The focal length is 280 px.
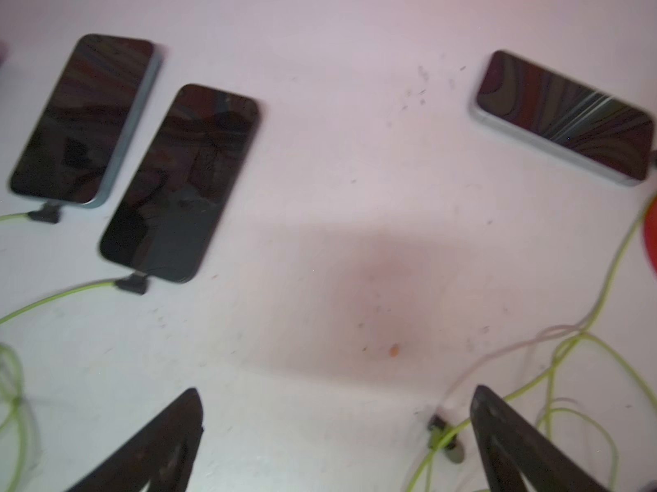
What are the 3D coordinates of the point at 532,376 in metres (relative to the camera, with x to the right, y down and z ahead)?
(0.134, 0.080, 0.175)

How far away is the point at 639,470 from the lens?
0.160m

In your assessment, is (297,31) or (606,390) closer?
(606,390)

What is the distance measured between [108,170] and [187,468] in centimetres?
21.6

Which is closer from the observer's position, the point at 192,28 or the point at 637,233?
the point at 637,233

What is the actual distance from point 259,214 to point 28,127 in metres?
0.209

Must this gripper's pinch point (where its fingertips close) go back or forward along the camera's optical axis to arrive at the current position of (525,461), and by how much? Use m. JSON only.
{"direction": "back", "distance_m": 0.028}

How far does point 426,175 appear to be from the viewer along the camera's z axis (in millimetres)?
219

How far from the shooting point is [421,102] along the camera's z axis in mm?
240

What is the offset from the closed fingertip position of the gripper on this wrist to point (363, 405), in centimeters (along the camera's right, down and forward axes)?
(1.8, 4.3, 7.8)

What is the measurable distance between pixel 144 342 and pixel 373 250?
16.5cm

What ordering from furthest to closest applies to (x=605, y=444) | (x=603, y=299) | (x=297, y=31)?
(x=297, y=31) > (x=603, y=299) > (x=605, y=444)

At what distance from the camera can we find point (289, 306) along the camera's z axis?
7.53 inches

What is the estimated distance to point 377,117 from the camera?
0.235m

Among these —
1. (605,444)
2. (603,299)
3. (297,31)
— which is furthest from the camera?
(297,31)

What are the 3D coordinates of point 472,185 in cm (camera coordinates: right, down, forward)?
(11.5, -4.5, 21.5)

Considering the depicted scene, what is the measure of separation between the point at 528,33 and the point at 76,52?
41.8 cm

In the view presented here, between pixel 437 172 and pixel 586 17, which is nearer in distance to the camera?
pixel 437 172

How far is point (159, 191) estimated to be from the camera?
21.3 cm

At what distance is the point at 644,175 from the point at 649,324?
112 millimetres

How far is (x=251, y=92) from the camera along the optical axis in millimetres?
245

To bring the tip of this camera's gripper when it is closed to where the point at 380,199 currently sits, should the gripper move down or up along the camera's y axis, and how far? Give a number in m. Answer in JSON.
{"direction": "up", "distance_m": 0.084}

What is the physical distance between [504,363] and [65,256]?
312 millimetres

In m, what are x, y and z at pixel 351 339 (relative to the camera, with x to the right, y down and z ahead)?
(0.016, 0.058, 0.184)

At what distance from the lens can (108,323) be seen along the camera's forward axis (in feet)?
0.624

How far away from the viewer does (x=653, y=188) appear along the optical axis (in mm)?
214

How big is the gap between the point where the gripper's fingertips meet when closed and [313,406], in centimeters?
9.0
